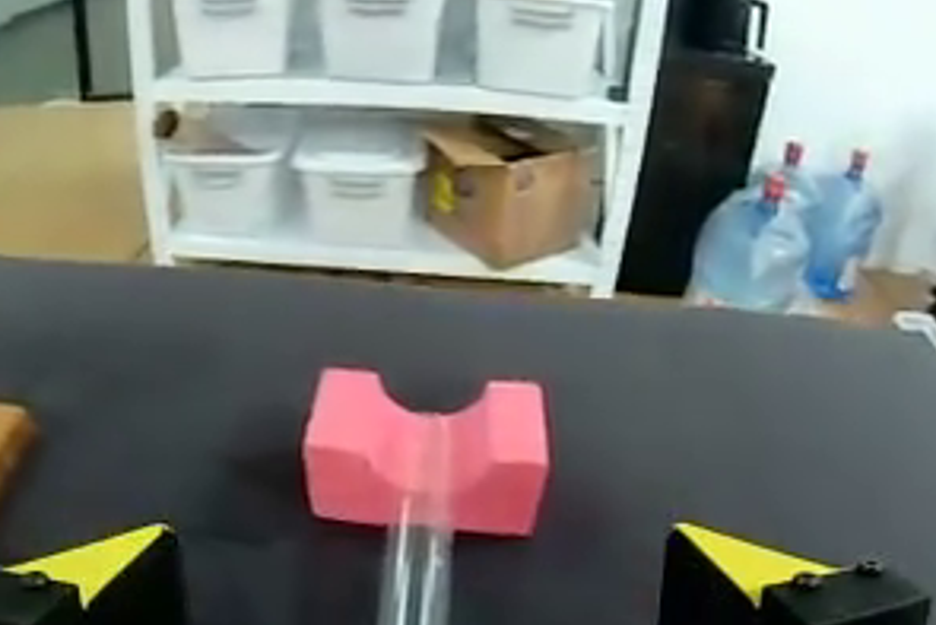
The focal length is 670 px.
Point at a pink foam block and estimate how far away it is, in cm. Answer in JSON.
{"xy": [363, 448], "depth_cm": 21.5}
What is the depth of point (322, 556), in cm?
21.8
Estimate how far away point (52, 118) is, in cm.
292.4
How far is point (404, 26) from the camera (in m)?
1.317
